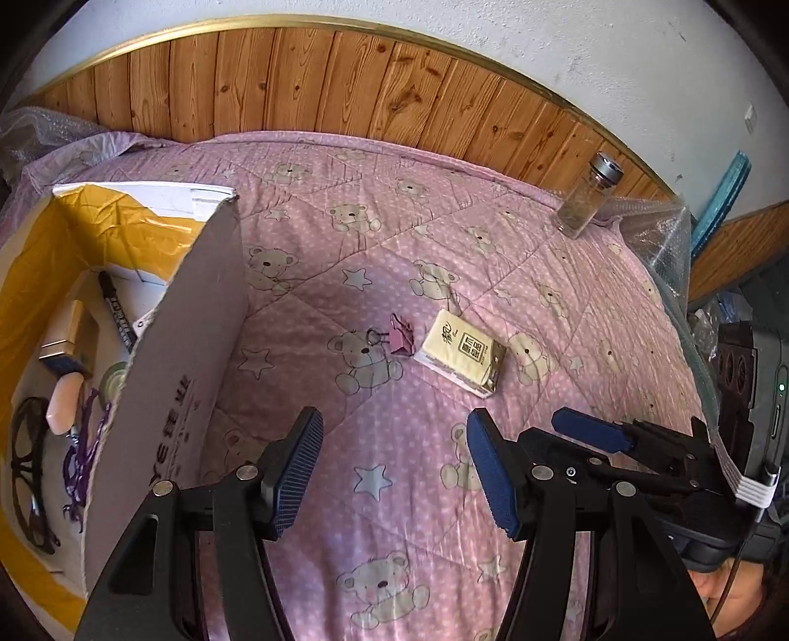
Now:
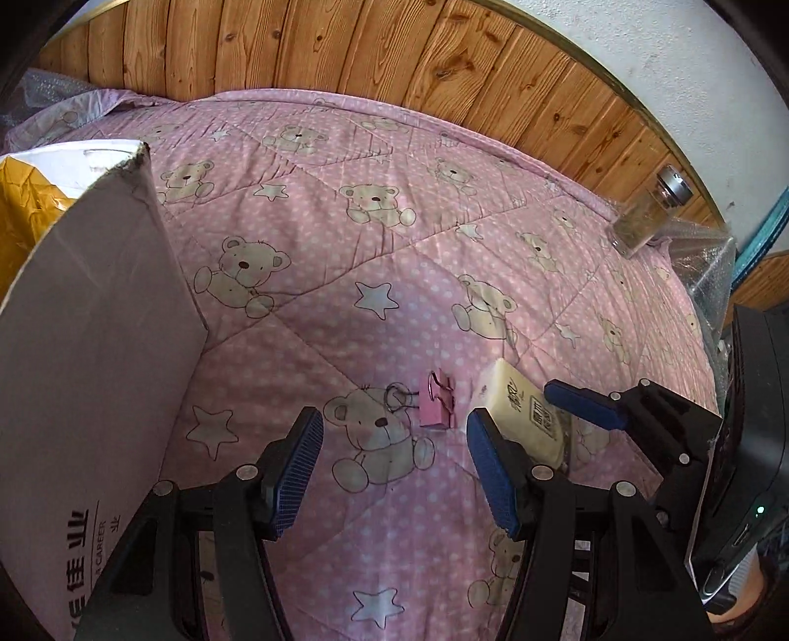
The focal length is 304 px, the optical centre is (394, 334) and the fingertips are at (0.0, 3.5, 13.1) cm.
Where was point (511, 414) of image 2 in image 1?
[441, 345]
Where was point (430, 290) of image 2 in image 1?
[393, 271]
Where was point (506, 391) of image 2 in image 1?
[441, 330]
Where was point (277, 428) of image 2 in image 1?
[299, 357]
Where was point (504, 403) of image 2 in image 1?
[437, 338]
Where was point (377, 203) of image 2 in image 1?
[353, 217]
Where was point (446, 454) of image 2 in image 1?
[410, 371]
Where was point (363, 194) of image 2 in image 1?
[342, 211]
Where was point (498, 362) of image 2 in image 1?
[441, 312]
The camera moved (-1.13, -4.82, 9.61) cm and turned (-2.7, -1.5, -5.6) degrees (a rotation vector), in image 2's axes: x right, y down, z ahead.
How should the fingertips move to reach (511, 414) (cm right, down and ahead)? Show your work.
In image 1: (441, 345)
Lens distortion: too large to triangulate
Depth ≈ 15.7 cm
Right of the camera ≈ 6.6 cm
Down from the camera ≈ 4.5 cm
From the fingertips = (right, down, depth) - fingertips = (6.6, 4.5, 15.7) - (0.0, 3.5, 13.1) = (6.6, 1.0, 2.6) cm
Would the fingertips close on that exact spot? no
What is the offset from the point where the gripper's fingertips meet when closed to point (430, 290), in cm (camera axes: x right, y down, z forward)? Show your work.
In image 1: (393, 271)
Lens distortion: small
Corrected for the turn = (393, 271) rotated by (2.7, 1.5, 5.6) degrees = (408, 256)
Shift in y = 256 - 290 = -34 px
Pixels from centre = 256 - 334 = -78 px
Depth = (focal length * move down - pixels from centre * move ahead) / shift = (304 * (-4.82) - (-78) * 9.61) / (-34) = (-1465.28 - (-749.58)) / (-34) = -715.7 / (-34) = 21.1 cm
Right of the camera = (x - centre x) * depth / focal length = (430 - 394) * 21.1 / 304 = 2.5 cm
Down from the camera = (y - centre y) * depth / focal length = (290 - 334) * 21.1 / 304 = -3.1 cm
From the fingertips = (right, down, depth) - fingertips = (2.5, -3.1, 21.1) - (0.0, 3.5, 13.1) = (2.5, -6.6, 8.0) cm
Would the fingertips close on that exact spot? no
